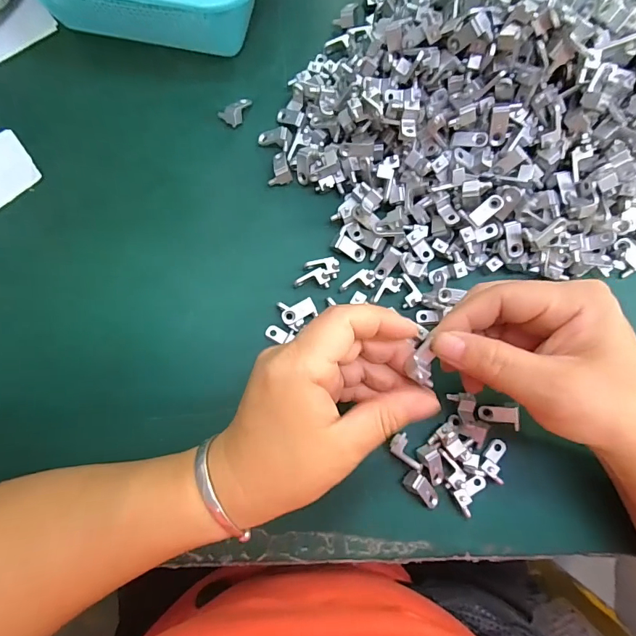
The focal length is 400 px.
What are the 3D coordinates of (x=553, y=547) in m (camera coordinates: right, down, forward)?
(0.141, 0.138, 0.244)

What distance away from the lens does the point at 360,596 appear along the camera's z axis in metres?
0.26

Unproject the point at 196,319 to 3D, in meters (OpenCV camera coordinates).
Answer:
(-0.083, 0.001, 0.273)

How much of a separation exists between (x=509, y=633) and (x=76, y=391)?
0.34 m

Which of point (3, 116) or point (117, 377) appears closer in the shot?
point (117, 377)

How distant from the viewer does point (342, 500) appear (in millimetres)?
249

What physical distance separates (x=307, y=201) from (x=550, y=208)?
158 mm

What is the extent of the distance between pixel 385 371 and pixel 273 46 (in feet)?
0.87

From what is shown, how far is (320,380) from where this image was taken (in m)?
0.18

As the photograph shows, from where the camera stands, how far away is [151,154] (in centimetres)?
29.3

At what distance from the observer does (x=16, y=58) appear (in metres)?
0.31

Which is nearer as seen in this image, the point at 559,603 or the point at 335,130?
the point at 335,130

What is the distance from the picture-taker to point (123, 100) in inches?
11.89

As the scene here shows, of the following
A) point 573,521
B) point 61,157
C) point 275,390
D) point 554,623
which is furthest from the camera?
point 554,623

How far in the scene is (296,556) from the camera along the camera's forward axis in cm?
24.6

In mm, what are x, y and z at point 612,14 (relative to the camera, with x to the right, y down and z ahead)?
(158, -163, 224)

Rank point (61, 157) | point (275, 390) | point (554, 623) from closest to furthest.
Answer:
point (275, 390) < point (61, 157) < point (554, 623)

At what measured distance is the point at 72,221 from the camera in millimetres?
283

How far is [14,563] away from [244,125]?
294 millimetres

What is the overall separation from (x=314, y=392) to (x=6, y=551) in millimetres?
160

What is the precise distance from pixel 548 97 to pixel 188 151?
23.8 cm

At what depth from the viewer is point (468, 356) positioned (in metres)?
0.19

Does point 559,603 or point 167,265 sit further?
point 559,603
